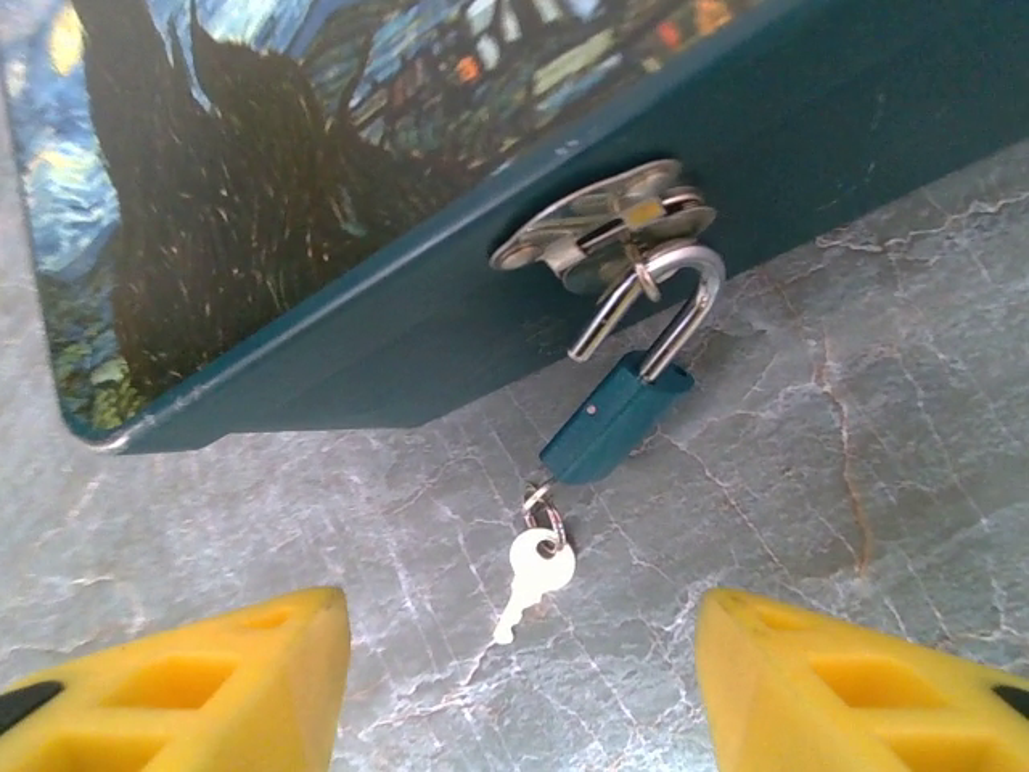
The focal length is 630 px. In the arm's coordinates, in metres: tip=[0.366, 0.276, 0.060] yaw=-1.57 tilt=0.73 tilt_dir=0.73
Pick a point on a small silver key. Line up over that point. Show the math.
Small silver key: at (536, 579)
Going straight down, the gripper lands at: (627, 562)
Gap right in the picture: about -0.021 m
Gap up in the picture: about -0.005 m
Picture right, in the arm's axes = (cos(yaw), sin(yaw)) = (cos(-1.57), sin(-1.57)) = (0.001, -1.000)
Picture up, in the arm's axes = (-sin(yaw), cos(yaw)) = (1.000, 0.001)
Move = gap right * picture right + gap up * picture up = -0.021 * (0.001, -1.000) + (-0.005) * (1.000, 0.001) = (-0.005, 0.021) m
Goal = tip + move = (0.366, 0.276) + (-0.005, 0.021) = (0.361, 0.297) m
Length of the move = sqrt((-0.005)^2 + 0.021^2) = 0.022 m
Lined up to begin with (within 0.02 m)? 0.022 >= 0.02, so no
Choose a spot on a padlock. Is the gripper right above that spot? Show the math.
Padlock: at (619, 422)
Going straight down, the gripper lands at: (627, 562)
Gap right in the picture: about 0.008 m
Gap up in the picture: about 0.030 m
Picture right, in the arm's axes = (cos(yaw), sin(yaw)) = (cos(-1.57), sin(-1.57)) = (0.001, -1.000)
Picture up, in the arm's axes = (-sin(yaw), cos(yaw)) = (1.000, 0.001)
Move = gap right * picture right + gap up * picture up = 0.008 * (0.001, -1.000) + 0.030 * (1.000, 0.001) = (0.030, -0.008) m
Goal = tip + move = (0.366, 0.276) + (0.030, -0.008) = (0.396, 0.268) m
Length of the move = sqrt(0.030^2 + (-0.008)^2) = 0.031 m
Lined up (within 0.02 m)? 0.031 >= 0.02, so no
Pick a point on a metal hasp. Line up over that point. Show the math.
Metal hasp: at (608, 217)
Going straight down, the gripper lands at: (627, 562)
Gap right in the picture: about 0.022 m (measured in the arm's xy plane; from this camera angle, the point appears left of the landing spot)
Gap up in the picture: about 0.052 m
Picture right, in the arm's axes = (cos(yaw), sin(yaw)) = (cos(-1.57), sin(-1.57)) = (0.001, -1.000)
Picture up, in the arm's axes = (-sin(yaw), cos(yaw)) = (1.000, 0.001)
Move = gap right * picture right + gap up * picture up = 0.022 * (0.001, -1.000) + 0.052 * (1.000, 0.001) = (0.052, -0.022) m
Goal = tip + move = (0.366, 0.276) + (0.052, -0.022) = (0.418, 0.254) m
Length of the move = sqrt(0.052^2 + (-0.022)^2) = 0.056 m
Lined up to begin with (within 0.02 m)? 0.056 >= 0.02, so no
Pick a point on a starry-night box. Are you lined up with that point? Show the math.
Starry-night box: at (322, 161)
Going straight down, the gripper lands at: (627, 562)
Gap right in the picture: about -0.007 m
Gap up in the picture: about 0.059 m
Picture right, in the arm's axes = (cos(yaw), sin(yaw)) = (cos(-1.57), sin(-1.57)) = (0.001, -1.000)
Picture up, in the arm's axes = (-sin(yaw), cos(yaw)) = (1.000, 0.001)
Move = gap right * picture right + gap up * picture up = -0.007 * (0.001, -1.000) + 0.059 * (1.000, 0.001) = (0.059, 0.007) m
Goal = tip + move = (0.366, 0.276) + (0.059, 0.007) = (0.425, 0.283) m
Length of the move = sqrt(0.059^2 + 0.007^2) = 0.059 m
Lined up (within 0.02 m)? 0.059 >= 0.02, so no
